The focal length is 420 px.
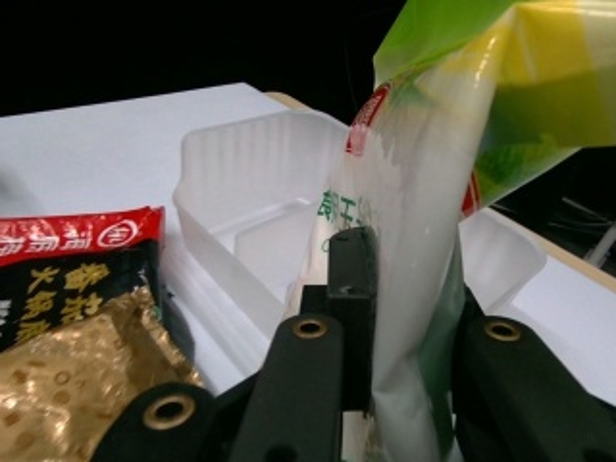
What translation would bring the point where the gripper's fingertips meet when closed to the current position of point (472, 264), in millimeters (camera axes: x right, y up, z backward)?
(102, -18, -184)

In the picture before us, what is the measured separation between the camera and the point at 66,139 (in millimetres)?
458

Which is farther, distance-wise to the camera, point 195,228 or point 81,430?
point 195,228

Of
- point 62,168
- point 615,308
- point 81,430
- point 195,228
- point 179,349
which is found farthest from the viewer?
point 62,168

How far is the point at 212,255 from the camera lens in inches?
11.65

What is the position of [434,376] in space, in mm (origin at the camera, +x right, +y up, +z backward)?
(21, -24, -68)

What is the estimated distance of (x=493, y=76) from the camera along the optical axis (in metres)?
0.06

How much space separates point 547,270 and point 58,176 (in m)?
0.47

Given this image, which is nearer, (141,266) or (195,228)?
(141,266)

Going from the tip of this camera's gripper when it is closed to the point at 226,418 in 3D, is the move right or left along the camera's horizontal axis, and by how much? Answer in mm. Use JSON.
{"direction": "left", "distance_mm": 29}

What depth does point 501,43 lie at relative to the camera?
5.8 cm

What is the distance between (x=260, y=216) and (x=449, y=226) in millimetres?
334

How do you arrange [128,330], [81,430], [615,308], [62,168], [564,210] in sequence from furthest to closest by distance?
1. [564,210]
2. [62,168]
3. [615,308]
4. [128,330]
5. [81,430]

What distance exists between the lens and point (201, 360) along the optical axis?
0.874ft

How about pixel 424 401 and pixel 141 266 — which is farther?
pixel 141 266

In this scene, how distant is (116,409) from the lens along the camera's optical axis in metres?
0.20

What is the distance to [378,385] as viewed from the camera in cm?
6.5

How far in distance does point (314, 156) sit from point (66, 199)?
0.22 m

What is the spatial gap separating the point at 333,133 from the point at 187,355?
20.4cm

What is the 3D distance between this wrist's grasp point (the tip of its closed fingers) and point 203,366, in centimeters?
18.9

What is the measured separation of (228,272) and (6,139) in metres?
0.32

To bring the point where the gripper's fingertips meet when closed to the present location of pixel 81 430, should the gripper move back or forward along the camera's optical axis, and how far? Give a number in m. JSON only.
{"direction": "forward", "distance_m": 0.080}

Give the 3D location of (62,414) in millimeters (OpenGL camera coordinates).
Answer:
(-107, -81, -191)

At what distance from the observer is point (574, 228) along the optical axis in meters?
1.63

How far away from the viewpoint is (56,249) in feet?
0.96

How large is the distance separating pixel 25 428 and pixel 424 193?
20.3 centimetres

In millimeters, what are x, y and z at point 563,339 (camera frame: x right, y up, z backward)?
(201, -86, -314)
